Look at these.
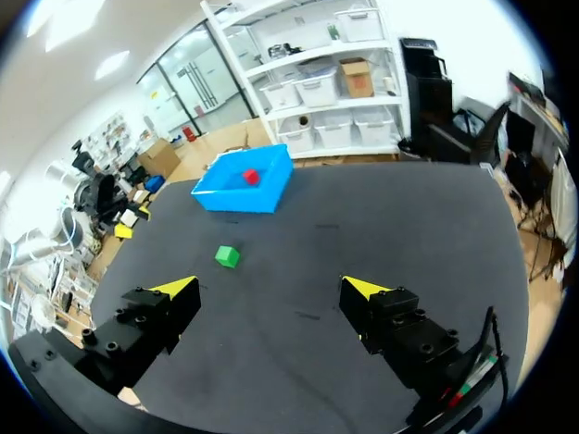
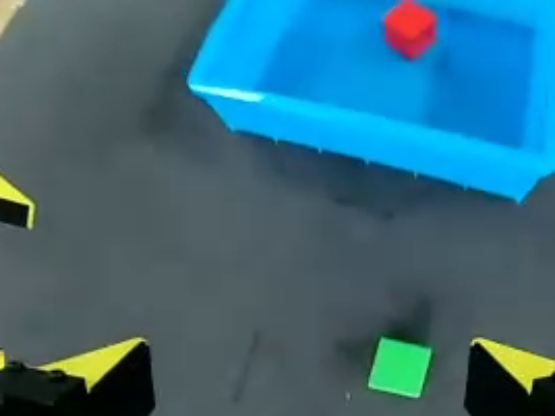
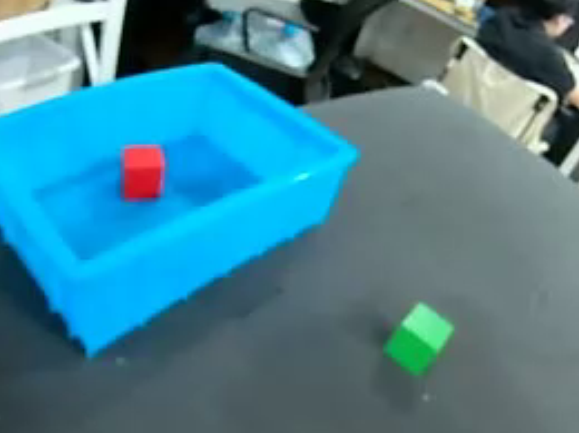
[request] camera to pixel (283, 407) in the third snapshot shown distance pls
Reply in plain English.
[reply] Close to 24.4 cm.
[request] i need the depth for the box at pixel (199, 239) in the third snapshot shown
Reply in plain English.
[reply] 26.0 cm or so.
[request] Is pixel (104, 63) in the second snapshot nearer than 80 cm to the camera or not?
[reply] Yes
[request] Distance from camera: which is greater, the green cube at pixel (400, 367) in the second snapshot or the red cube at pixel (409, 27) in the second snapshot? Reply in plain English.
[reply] The red cube is more distant.
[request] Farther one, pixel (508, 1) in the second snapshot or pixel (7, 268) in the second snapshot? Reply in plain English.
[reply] It's pixel (7, 268) in the second snapshot.
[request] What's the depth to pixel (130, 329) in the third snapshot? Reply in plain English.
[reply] 25.7 cm or so.
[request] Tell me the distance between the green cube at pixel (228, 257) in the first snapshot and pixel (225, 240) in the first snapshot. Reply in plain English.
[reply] Around 7.9 cm, point to point.
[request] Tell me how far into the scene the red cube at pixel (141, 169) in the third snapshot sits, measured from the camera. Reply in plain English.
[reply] About 32.9 cm.
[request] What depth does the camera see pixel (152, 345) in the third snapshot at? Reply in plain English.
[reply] It's 25.4 cm away.
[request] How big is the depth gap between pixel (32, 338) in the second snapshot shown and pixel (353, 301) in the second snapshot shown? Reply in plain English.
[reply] Roughly 5.7 cm.
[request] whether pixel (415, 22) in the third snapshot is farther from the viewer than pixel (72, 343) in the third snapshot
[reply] Yes
